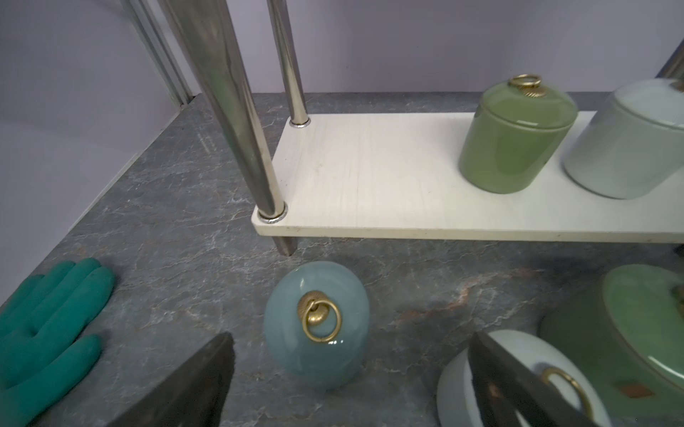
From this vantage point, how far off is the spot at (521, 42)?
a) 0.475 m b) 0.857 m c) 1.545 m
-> a
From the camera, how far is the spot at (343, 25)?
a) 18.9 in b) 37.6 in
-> a
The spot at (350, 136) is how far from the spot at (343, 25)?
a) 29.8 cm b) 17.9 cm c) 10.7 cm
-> a
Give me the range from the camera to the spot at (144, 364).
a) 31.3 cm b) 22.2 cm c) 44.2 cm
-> b
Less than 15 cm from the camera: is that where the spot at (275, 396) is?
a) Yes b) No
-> b
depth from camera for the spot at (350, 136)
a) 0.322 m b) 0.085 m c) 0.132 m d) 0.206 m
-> a
